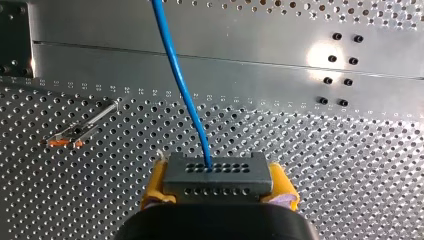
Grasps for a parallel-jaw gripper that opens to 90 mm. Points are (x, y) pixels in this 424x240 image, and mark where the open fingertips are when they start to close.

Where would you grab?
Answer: [[76, 115], [80, 146]]

